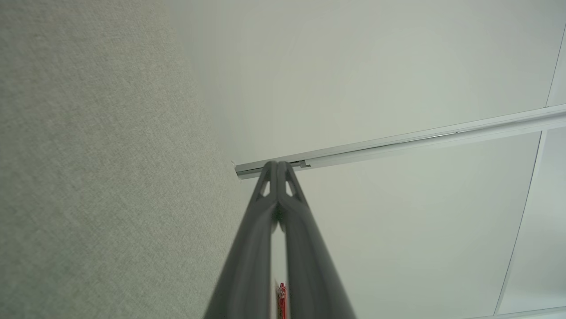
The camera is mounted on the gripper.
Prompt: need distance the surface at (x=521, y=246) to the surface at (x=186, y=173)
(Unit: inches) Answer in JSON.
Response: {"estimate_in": 48.5}

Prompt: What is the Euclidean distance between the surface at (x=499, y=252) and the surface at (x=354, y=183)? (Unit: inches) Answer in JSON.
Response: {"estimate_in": 26.7}

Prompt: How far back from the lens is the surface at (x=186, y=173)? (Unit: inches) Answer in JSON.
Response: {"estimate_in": 10.6}

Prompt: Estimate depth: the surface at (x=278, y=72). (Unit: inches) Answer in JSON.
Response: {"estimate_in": 25.1}

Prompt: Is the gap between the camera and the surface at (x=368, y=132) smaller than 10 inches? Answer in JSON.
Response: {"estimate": false}

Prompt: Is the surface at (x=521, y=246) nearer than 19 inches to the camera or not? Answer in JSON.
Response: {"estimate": false}

